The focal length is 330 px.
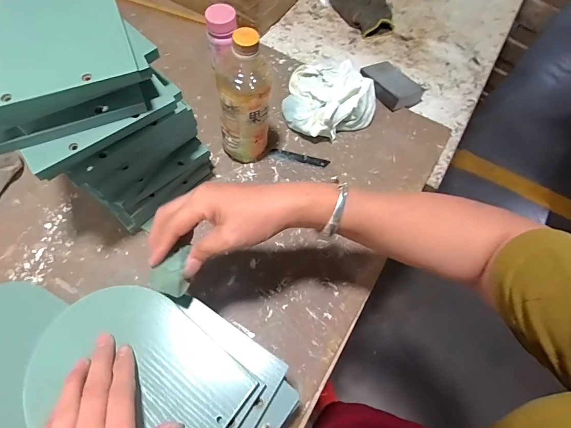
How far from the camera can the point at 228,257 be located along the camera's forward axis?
462 millimetres

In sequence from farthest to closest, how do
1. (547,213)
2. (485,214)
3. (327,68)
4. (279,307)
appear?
(547,213)
(327,68)
(279,307)
(485,214)

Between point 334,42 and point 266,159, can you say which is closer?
point 266,159

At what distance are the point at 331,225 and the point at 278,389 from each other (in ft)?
0.527

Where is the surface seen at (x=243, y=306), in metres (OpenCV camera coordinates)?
(-0.058, 0.125, 0.438)

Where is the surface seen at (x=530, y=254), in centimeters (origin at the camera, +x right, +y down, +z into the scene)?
(18.5, 3.1, 26.6)

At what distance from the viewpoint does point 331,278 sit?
462 mm

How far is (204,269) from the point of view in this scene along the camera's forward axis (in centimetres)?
45.2

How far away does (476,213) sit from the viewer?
1.035ft

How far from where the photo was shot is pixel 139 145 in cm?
36.3

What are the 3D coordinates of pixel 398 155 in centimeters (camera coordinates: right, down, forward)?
(18.8, -9.9, 57.2)

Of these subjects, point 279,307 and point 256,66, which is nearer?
point 256,66

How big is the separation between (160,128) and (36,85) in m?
0.125

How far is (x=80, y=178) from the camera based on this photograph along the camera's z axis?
1.075 ft

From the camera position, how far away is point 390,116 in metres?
0.607

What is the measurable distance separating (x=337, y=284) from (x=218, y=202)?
24.6cm

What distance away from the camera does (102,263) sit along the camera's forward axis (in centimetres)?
44.6

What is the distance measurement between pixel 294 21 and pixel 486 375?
114.9cm

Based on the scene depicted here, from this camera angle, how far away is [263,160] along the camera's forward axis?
1.784 feet

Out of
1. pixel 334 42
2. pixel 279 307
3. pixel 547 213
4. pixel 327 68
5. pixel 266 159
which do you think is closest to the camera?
pixel 279 307

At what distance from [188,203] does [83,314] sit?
0.468ft

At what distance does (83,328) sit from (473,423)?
1.255 meters

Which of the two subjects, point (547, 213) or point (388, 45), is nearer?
point (388, 45)
